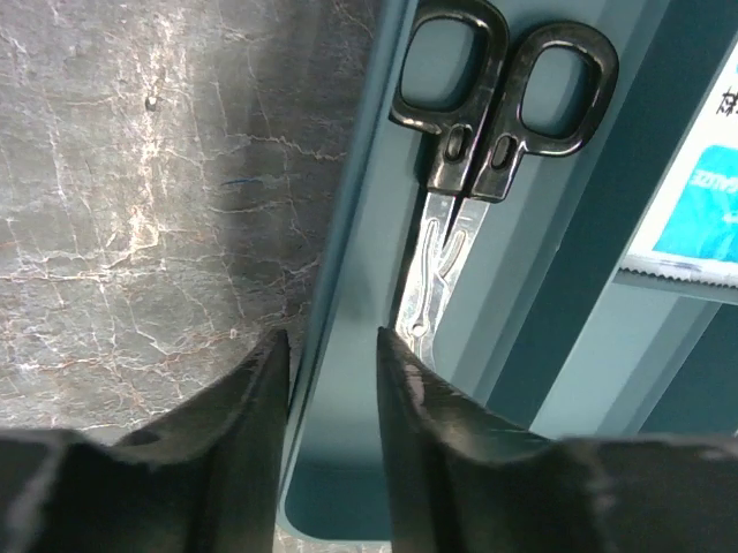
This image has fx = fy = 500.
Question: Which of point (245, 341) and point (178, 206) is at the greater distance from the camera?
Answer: point (245, 341)

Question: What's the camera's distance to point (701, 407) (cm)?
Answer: 19 cm

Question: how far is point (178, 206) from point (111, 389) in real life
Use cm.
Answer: 7 cm

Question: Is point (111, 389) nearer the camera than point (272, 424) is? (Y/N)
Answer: N

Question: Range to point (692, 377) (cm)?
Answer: 19 cm

